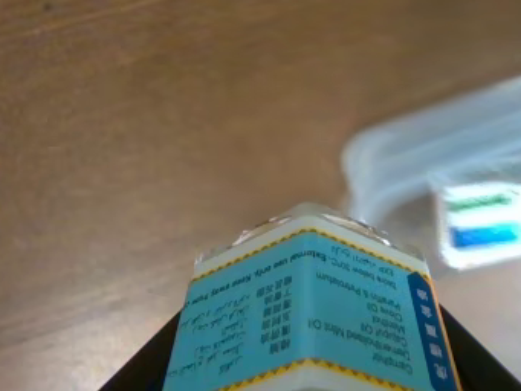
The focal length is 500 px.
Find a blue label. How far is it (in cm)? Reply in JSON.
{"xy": [313, 300], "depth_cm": 6.7}
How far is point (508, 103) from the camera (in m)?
0.286
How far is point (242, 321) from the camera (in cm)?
7.0
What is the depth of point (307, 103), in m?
0.277
